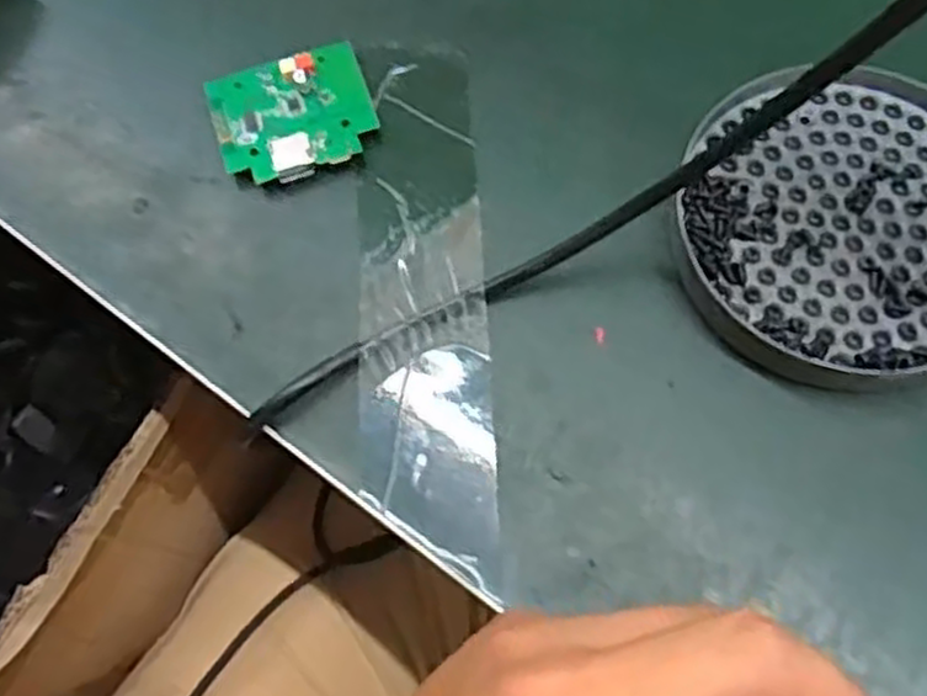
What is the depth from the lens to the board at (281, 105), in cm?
35.3
